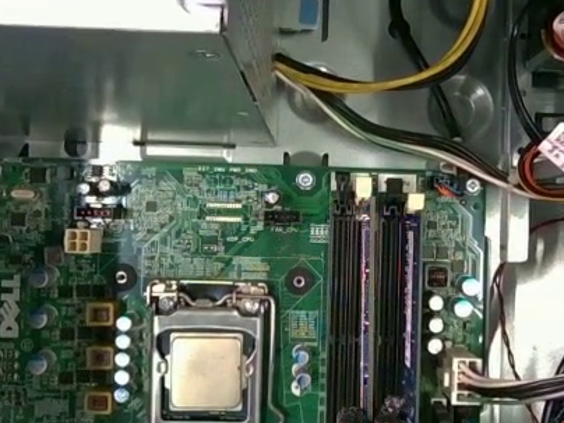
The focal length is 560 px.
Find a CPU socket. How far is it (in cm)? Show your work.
Position in the image: (208, 325)
Opposite edges: (151, 365), (267, 365)
Span in the image = 267 − 151 = 116 px
True span ≈ 4.8 cm
Depth = focal length × true span / span in the image = 560 × 4.8 / 116 = 23.2 cm
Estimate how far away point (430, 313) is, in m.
0.232
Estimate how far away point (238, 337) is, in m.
0.231
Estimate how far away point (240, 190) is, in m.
0.238
